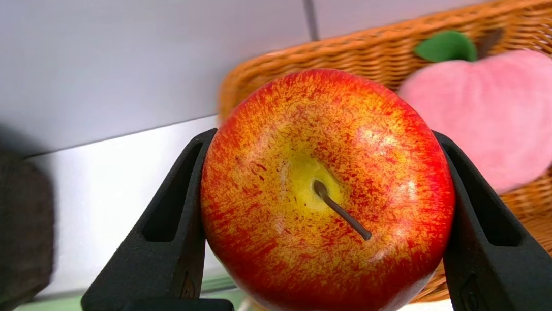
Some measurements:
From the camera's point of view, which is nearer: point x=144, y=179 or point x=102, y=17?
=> point x=102, y=17
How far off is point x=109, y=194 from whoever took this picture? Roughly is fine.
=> 376 millimeters
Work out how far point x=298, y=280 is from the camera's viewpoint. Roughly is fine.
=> 81 millimeters
